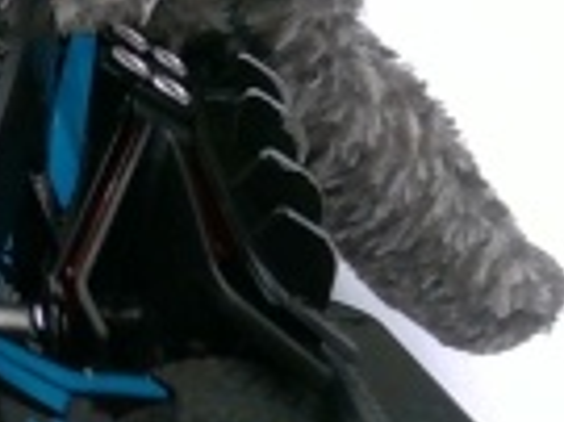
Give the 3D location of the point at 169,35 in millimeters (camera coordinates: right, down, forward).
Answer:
(-11, -17, 91)

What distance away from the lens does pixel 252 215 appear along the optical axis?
0.09m

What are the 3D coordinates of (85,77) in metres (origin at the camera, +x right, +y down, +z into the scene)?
(-0.018, -0.012, 0.083)

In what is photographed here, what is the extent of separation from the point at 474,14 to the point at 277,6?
28.4 centimetres

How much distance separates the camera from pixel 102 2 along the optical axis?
0.316 feet

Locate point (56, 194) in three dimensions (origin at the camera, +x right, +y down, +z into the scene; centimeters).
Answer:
(-2.1, -0.2, 8.2)

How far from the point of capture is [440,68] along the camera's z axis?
0.34 meters

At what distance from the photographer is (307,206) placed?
0.09 metres

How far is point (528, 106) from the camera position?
340mm

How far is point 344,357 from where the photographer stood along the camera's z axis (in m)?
0.08

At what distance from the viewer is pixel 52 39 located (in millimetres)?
85

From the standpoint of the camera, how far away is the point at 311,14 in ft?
0.35

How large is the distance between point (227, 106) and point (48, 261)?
0.83 inches

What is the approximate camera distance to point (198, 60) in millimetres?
89
